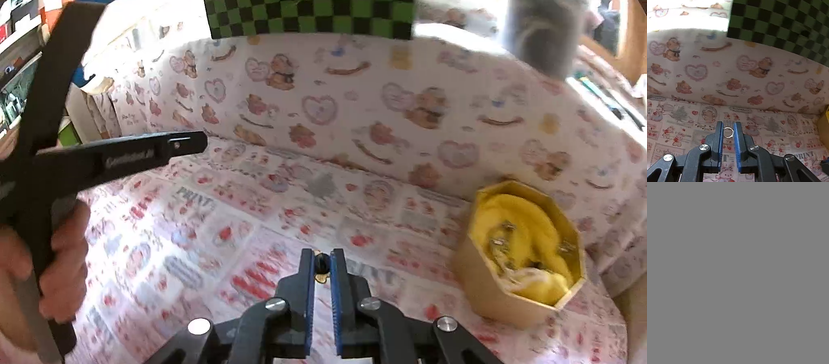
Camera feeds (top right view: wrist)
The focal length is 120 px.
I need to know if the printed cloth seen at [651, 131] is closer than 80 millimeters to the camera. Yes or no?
No.
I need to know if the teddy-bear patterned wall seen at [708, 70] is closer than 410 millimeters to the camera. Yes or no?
Yes.
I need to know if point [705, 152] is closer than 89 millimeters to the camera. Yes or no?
Yes.
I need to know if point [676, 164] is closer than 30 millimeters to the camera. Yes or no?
No.
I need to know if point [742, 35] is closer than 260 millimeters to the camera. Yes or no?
Yes.
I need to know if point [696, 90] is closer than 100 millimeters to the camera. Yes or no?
No.
